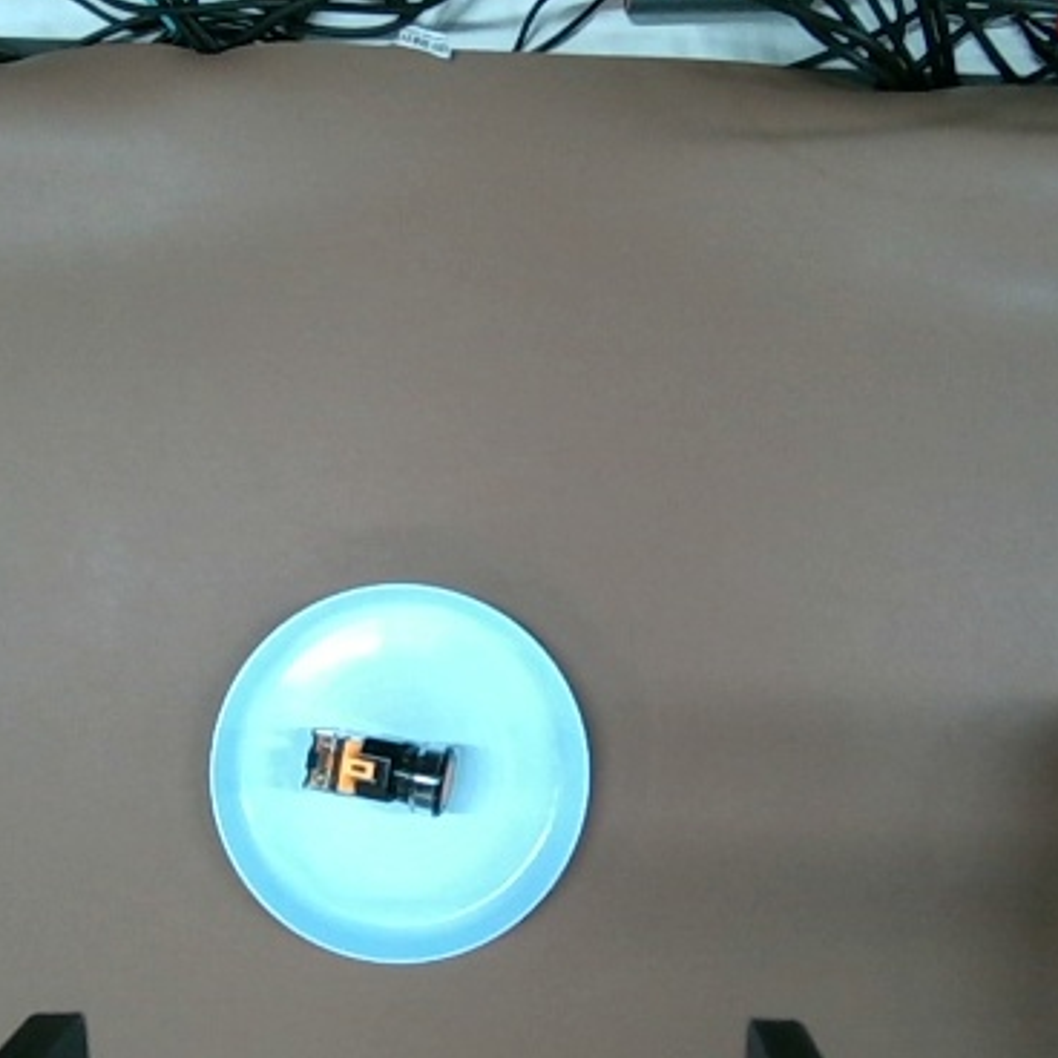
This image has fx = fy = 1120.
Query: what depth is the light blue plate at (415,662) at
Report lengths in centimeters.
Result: 55.7 cm
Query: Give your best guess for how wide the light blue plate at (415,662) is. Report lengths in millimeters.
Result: 185 mm
